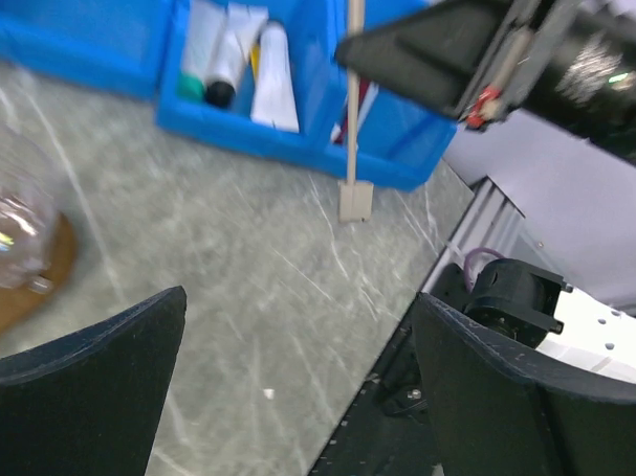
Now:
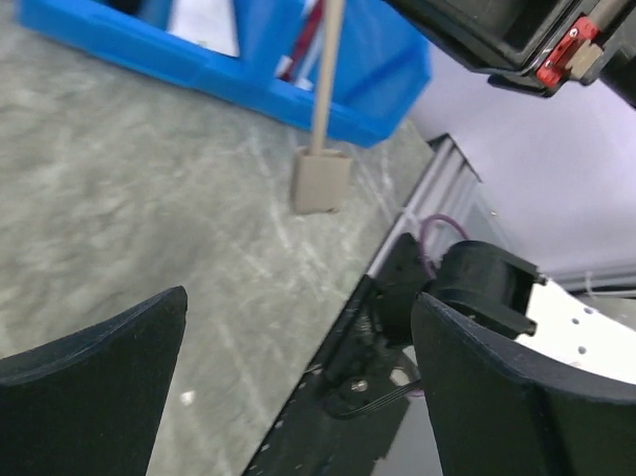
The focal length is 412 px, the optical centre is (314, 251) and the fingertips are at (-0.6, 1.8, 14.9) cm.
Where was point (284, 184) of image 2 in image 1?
[340, 225]
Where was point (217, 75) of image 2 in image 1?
[284, 146]
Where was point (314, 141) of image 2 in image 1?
[348, 175]
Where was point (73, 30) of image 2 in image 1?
[189, 126]
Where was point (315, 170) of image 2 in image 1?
[350, 195]
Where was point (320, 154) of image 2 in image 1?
[353, 184]
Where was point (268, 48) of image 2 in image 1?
[322, 122]
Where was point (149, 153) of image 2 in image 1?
[236, 205]
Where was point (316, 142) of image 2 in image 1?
[350, 176]
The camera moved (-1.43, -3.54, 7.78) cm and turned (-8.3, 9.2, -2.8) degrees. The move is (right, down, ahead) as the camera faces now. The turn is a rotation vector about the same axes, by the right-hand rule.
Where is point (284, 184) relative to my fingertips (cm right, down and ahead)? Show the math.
Match in image 1: (340, 225)
Lens distortion: small
Corrected for the turn = (340, 225) rotated by (8.3, -9.2, 2.8) degrees = (276, 164)
Disparity in y = 164 - 184 = -20 px
Pixels from centre = 164 - 251 = -87 px
Depth = (focal length · move down - pixels from centre · move ahead) / disparity = (412 · (-3.54) - (-87) · 7.78) / (-20) = (-1458.48 - (-676.86)) / (-20) = -781.62 / (-20) = 39.1 cm
Right of the camera = (x - centre x) · depth / focal length = (284 - 314) · 39.1 / 412 = -2.8 cm
Down from the camera = (y - centre y) · depth / focal length = (184 - 251) · 39.1 / 412 = -6.4 cm
Offset = (right, down, depth) - fingertips = (-2.8, -6.4, 39.1) - (-0.6, 1.8, 14.9) = (-2.2, -8.2, 24.2) cm
Between the fingers? no
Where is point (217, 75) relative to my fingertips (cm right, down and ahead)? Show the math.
Match in image 1: (284, 146)
Lens distortion: small
Corrected for the turn = (284, 146) rotated by (8.3, -9.2, 2.8) degrees = (220, 73)
Disparity in x = 220 - 217 = 3 px, too small to triangulate
Estimated depth ≈ 30.9 cm
Right of the camera = (x - centre x) · depth / focal length = (217 - 314) · 30.9 / 412 = -7.3 cm
Down from the camera = (y - centre y) · depth / focal length = (75 - 251) · 30.9 / 412 = -13.2 cm
Offset = (right, down, depth) - fingertips = (-7.3, -13.2, 30.9) - (-0.6, 1.8, 14.9) = (-6.7, -15.0, 16.0) cm
Between the fingers? no
